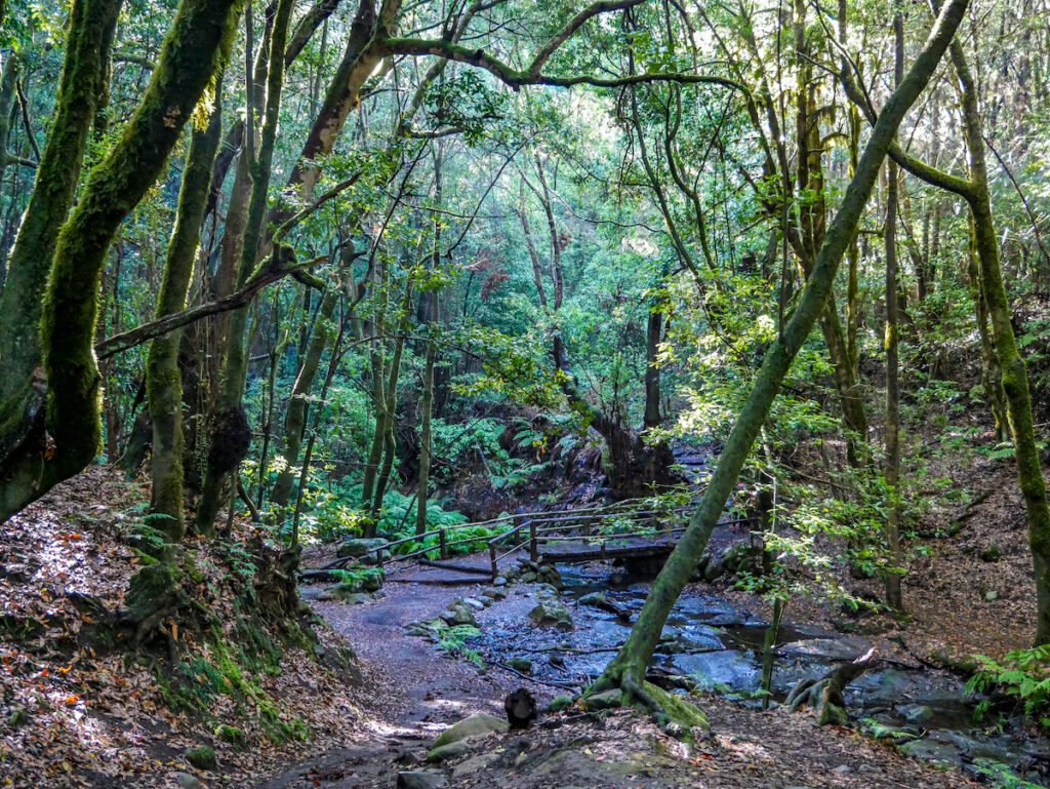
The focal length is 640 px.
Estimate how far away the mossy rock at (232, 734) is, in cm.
522.7
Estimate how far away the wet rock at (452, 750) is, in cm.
508.6
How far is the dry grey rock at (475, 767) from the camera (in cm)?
461.7
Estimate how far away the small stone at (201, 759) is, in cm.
463.3
